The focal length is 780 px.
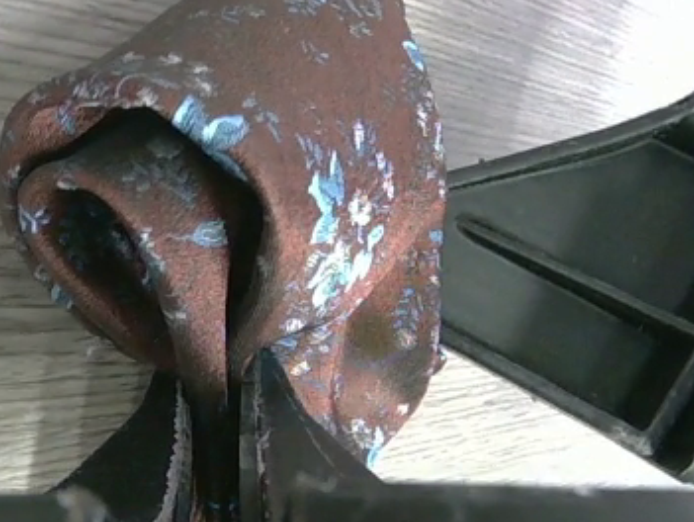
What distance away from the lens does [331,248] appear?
10.8 centimetres

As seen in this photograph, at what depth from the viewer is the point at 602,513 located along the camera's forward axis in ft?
0.119

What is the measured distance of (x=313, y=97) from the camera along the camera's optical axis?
10.6 centimetres

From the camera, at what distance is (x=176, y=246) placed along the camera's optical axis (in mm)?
90

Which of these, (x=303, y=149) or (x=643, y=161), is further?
(x=643, y=161)

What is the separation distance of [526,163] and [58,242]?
3.76 inches

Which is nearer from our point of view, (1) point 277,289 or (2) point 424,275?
(1) point 277,289

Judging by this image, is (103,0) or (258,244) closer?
(258,244)

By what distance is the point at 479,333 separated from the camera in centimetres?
15.9

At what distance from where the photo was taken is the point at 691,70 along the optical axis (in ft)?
1.031

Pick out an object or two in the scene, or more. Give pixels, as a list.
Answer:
- tie (261, 155)

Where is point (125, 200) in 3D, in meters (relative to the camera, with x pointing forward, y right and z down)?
(0.088, -0.026, -0.007)

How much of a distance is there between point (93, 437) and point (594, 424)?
96 mm

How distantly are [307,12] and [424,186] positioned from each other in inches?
1.40

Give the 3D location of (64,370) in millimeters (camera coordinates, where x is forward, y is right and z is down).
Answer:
(144, -54, 21)

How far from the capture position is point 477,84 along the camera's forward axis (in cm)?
22.0

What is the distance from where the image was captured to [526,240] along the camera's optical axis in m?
0.160

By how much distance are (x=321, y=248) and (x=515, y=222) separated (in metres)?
0.067
